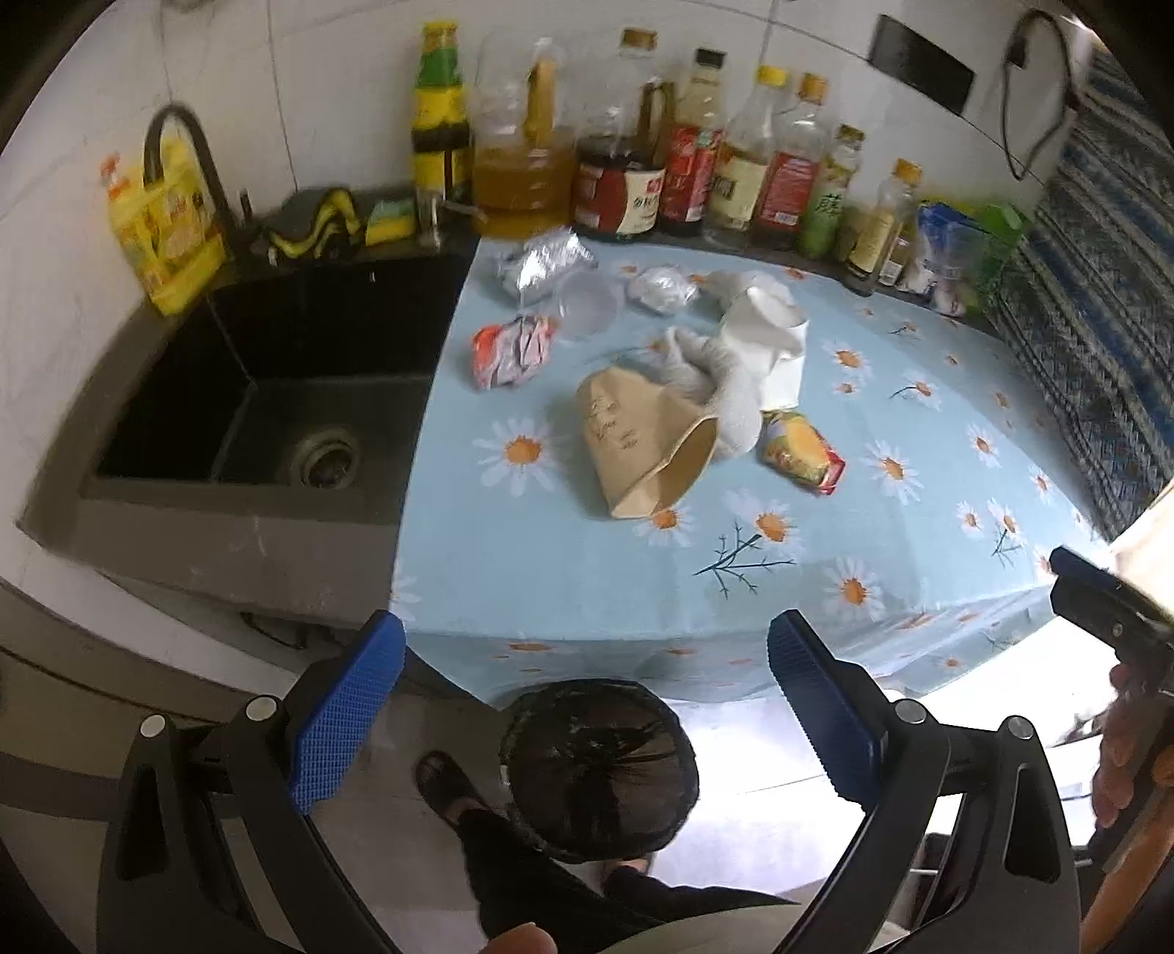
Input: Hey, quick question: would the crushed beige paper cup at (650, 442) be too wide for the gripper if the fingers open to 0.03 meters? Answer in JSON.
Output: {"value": true}
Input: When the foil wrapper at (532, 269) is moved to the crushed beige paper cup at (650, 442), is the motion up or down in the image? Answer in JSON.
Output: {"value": "down"}
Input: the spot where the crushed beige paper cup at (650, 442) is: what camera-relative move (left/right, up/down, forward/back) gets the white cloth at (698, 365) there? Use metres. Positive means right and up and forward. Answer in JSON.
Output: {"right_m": -0.041, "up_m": -0.059, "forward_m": -0.045}
